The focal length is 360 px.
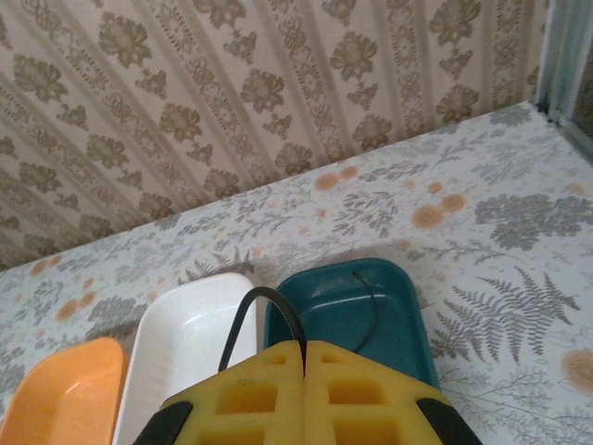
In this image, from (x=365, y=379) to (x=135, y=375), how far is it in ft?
1.418

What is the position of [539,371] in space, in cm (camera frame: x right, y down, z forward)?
(23.0, 14.2, 34.1)

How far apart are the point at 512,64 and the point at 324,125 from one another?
29.7 cm

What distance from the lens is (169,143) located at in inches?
23.40

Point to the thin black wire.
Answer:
[269,295]

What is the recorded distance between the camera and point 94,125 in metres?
0.560

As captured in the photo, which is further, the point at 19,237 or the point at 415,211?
the point at 19,237

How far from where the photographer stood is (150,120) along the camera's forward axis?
0.561 metres

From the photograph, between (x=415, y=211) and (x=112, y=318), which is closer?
(x=415, y=211)

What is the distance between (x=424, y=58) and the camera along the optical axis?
52.4 cm

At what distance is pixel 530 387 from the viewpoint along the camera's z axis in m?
0.336

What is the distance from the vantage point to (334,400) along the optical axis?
7.1 centimetres

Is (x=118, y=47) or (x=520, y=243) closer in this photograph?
(x=520, y=243)

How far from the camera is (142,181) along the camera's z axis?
0.646 meters

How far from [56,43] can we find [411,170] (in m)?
0.524

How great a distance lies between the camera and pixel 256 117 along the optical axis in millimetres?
573

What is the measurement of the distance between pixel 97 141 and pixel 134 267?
0.220m

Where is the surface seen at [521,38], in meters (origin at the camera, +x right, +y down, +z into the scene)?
(0.318, -0.263, 0.512)
